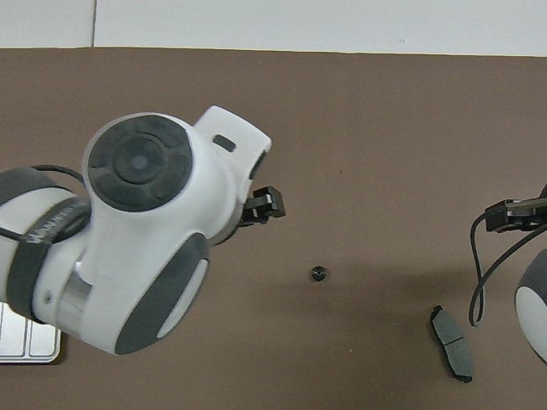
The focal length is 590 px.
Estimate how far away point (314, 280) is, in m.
0.88
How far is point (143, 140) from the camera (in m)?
0.40
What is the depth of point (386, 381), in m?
0.86
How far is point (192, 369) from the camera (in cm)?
86.1
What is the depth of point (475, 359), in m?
0.86
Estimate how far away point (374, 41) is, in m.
0.94
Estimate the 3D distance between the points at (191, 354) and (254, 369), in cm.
9.4
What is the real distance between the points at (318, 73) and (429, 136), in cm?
19.9
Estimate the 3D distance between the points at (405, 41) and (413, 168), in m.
0.21
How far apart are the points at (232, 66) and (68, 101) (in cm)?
26.1
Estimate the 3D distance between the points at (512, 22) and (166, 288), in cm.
77.5
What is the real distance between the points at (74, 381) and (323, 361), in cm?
35.9
